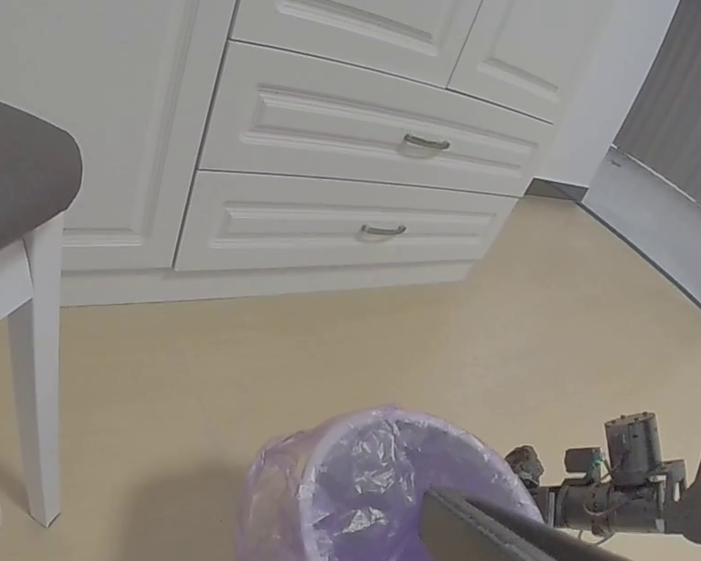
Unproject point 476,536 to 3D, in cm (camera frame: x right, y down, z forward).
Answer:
(2.5, 4.5, 8.1)

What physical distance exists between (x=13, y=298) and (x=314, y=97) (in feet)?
1.715

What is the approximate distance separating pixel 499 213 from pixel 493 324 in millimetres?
259

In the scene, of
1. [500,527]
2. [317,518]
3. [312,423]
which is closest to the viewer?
[500,527]

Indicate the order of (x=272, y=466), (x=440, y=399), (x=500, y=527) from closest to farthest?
(x=500, y=527) < (x=272, y=466) < (x=440, y=399)

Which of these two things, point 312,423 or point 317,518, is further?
point 312,423

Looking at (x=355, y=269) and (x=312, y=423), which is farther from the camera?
(x=355, y=269)

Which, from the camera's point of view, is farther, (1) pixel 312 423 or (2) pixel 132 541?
(1) pixel 312 423

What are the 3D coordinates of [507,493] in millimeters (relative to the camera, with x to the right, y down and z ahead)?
(152, 192, 421)

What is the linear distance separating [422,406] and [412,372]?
0.266 feet

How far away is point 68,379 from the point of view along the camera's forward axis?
55.7 centimetres

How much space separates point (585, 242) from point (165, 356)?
1939mm

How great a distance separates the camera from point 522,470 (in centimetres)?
58.5

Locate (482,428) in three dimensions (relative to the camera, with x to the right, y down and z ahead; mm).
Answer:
(244, 261, 844)

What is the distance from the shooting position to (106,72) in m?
0.452

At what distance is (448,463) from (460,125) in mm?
604

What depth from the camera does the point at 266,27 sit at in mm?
528

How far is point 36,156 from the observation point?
178 millimetres

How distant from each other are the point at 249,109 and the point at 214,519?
0.524 metres

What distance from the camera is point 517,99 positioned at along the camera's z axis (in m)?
0.885

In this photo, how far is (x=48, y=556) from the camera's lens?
379mm

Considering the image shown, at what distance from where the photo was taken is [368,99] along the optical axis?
689mm

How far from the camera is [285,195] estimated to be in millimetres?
727
